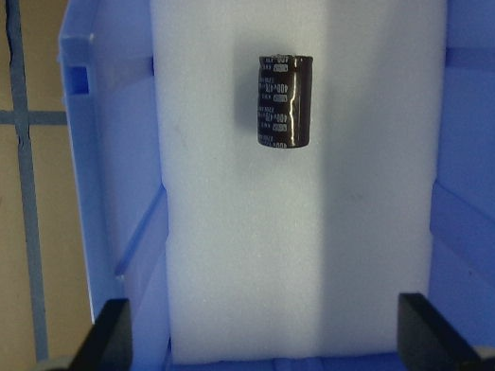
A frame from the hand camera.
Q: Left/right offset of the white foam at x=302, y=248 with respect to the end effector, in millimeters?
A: 38 mm to the right, more or less.
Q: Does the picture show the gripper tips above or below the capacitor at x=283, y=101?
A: The gripper tips appear below the capacitor at x=283, y=101 in the picture.
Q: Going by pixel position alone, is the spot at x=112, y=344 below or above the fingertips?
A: The spot at x=112, y=344 appears below the fingertips in the picture.
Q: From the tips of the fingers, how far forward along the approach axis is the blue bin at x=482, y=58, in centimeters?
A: 8.8 cm ahead.
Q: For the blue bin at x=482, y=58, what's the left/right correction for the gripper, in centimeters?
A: Looks like 12.7 cm to the right.
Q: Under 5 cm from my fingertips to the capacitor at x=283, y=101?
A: no
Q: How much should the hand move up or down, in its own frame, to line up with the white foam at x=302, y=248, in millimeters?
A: Go 27 mm down.
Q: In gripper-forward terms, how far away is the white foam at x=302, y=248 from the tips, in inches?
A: The white foam at x=302, y=248: 5.5 in.
